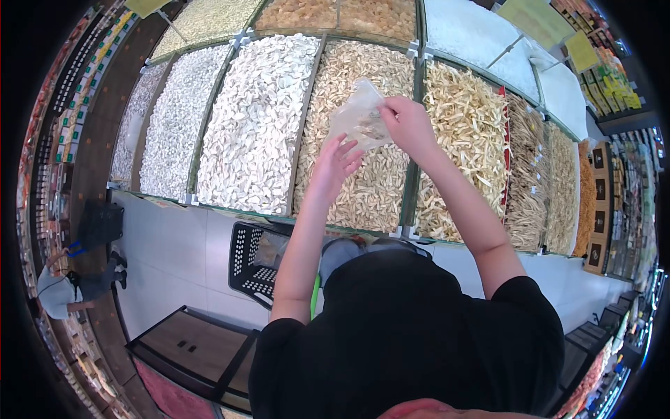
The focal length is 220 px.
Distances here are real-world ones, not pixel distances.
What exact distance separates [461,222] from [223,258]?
1634 millimetres

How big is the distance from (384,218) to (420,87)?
55.6cm

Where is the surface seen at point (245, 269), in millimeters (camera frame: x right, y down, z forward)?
(-576, 298, 1131)

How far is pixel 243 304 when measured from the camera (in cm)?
138.7

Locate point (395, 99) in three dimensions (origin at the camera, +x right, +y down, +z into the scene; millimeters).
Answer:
(87, -204, 323)

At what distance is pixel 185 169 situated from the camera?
64.2 centimetres

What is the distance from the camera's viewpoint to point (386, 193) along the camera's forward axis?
2.200 feet

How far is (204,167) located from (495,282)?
87.3 cm

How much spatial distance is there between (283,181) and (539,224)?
1.101 m

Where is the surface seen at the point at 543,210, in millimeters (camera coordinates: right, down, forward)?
(928, -36, 682)

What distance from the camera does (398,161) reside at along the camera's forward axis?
66.7 cm

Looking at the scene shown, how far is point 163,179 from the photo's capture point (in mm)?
627

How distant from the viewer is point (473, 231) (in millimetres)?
344

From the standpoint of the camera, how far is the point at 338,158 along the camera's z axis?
19.12 inches

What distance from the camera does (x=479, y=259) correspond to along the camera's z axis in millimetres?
359

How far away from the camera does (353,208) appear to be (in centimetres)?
66.0
